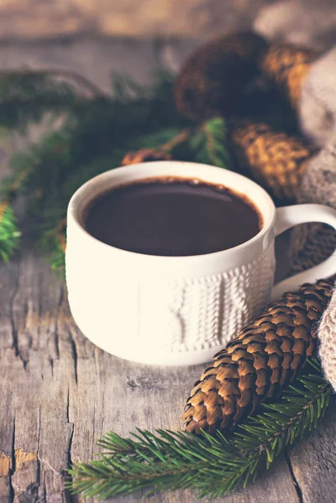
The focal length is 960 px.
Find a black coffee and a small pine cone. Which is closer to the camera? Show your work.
Black coffee: at (172, 218), depth ≈ 45.3 cm
Small pine cone: at (259, 360), depth ≈ 40.6 cm
Depths: 40.6 < 45.3
Closer: small pine cone
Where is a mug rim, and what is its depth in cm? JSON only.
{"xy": [163, 173], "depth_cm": 48.5}
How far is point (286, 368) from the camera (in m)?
0.41
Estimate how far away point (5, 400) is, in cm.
43.2
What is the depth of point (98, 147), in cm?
59.3
